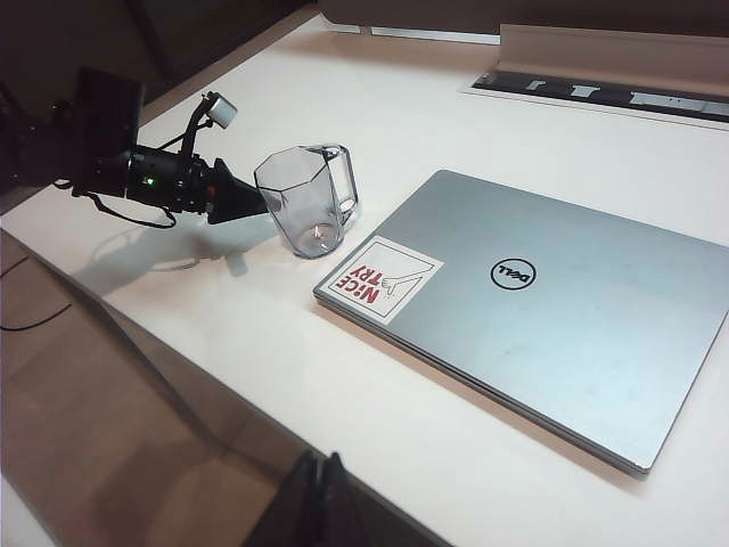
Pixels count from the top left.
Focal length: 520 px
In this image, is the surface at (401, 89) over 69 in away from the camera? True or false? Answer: false
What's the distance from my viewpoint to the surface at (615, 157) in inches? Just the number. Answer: 23.5
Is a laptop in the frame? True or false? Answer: true
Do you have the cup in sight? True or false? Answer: true
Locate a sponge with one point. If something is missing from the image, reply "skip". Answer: skip
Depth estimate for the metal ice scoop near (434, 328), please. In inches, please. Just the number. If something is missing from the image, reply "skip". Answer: skip
